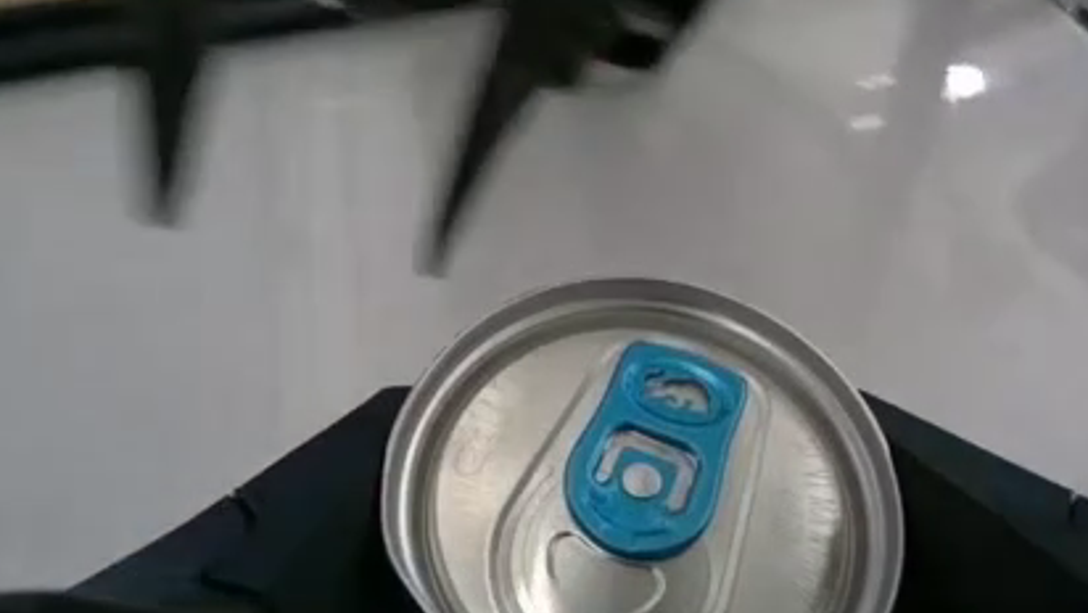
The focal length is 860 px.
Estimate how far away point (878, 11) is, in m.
0.52
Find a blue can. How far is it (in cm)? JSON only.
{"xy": [640, 511], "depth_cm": 8.3}
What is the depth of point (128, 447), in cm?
35.2
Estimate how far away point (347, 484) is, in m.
0.08
